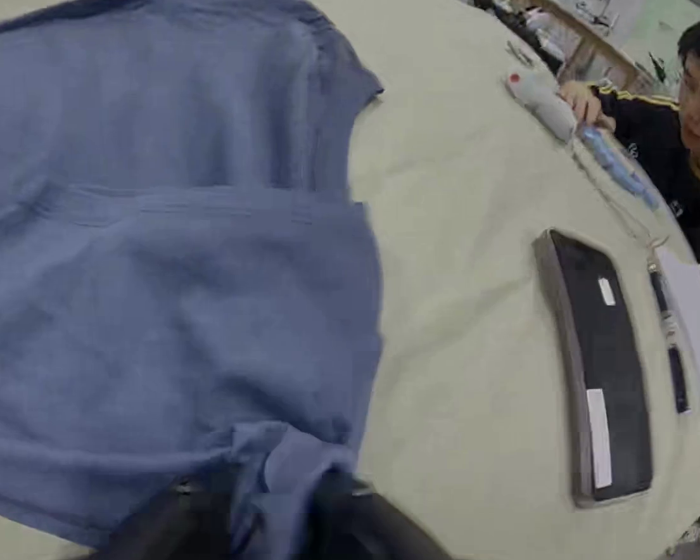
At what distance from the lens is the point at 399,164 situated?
0.22 metres

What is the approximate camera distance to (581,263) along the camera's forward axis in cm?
21.0

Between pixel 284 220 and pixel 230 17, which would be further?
pixel 230 17

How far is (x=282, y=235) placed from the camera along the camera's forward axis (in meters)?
0.15

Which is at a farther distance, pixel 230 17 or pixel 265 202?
pixel 230 17

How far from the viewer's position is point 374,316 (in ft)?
0.51

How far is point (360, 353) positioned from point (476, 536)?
0.300ft

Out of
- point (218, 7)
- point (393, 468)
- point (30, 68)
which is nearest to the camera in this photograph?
point (393, 468)

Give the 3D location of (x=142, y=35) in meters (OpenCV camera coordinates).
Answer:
(-0.167, -0.225, 0.235)

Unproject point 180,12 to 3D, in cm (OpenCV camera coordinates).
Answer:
(-14.6, -26.9, 26.4)

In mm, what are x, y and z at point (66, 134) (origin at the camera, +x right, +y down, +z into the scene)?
(-161, -93, 156)

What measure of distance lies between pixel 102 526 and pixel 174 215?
0.13 meters

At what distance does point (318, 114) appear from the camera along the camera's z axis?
0.22m

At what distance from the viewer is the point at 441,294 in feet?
0.57

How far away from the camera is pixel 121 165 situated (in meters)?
0.16

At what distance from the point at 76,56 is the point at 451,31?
0.53 metres

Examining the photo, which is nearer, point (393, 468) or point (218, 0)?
point (393, 468)

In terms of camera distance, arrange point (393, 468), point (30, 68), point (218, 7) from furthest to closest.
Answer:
point (218, 7)
point (30, 68)
point (393, 468)

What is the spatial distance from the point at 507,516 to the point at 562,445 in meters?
0.05

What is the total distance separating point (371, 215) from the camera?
18.6 cm

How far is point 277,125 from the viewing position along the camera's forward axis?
19.9 cm

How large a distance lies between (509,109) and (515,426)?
0.34 meters

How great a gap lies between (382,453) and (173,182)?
0.517 ft
